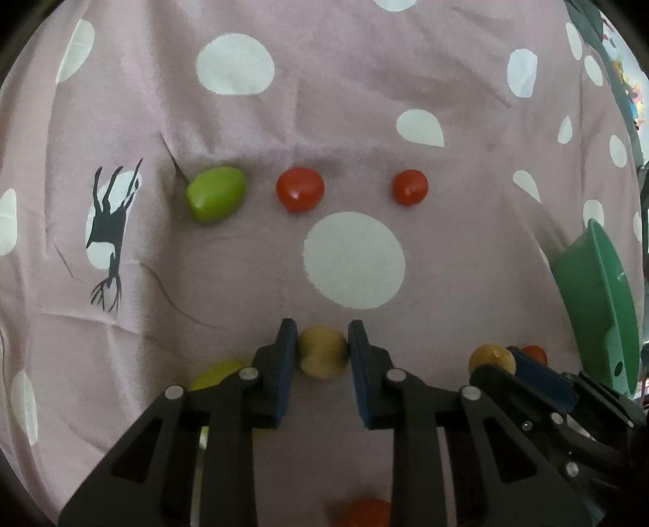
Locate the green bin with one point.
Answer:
(600, 307)

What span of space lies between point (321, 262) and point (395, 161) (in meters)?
0.104

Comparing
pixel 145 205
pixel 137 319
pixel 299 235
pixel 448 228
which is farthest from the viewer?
pixel 448 228

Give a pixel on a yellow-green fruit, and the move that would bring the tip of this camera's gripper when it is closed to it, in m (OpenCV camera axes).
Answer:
(215, 371), offset (-0.050, 0.014, -0.031)

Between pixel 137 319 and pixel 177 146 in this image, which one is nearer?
pixel 137 319

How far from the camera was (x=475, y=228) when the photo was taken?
184 millimetres

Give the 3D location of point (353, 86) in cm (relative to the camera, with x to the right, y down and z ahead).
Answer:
(2.8, -17.1, 19.3)

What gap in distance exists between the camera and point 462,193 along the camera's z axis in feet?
0.635

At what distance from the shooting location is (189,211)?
0.138m

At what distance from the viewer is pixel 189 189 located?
128 millimetres

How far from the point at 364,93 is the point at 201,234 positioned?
0.198m

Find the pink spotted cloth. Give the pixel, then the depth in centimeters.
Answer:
(365, 101), 20.2 centimeters

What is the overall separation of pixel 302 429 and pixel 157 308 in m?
0.092

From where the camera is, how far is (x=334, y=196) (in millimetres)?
177

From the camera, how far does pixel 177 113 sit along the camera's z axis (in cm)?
12.0

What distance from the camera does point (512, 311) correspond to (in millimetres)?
157

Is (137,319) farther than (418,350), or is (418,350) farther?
(418,350)

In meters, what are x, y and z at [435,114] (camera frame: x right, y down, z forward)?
(0.124, -0.170, 0.221)

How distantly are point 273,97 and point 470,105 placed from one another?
0.722 ft

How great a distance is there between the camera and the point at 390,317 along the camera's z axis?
0.143 m

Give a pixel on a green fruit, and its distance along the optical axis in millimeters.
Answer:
[216,199], 134 millimeters

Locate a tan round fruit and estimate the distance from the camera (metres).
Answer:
(323, 354), 0.108 metres
